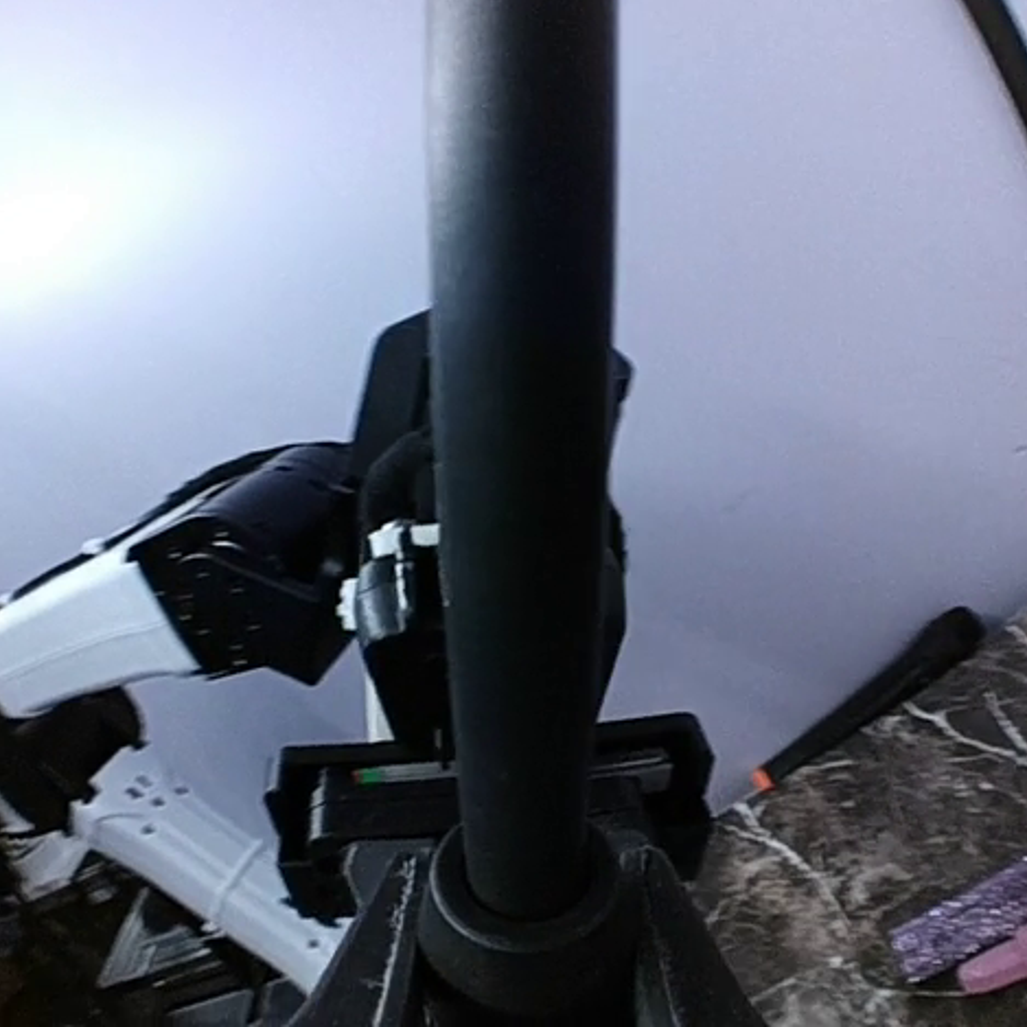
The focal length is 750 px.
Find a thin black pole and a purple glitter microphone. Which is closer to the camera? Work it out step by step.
Thin black pole: at (522, 108), depth: about 3.9 cm
Purple glitter microphone: at (988, 927), depth: about 30.9 cm
Compare the depths: 3.9 < 30.9
Closer: thin black pole
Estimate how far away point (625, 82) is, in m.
0.482
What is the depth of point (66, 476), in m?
0.500
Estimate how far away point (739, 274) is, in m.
0.522
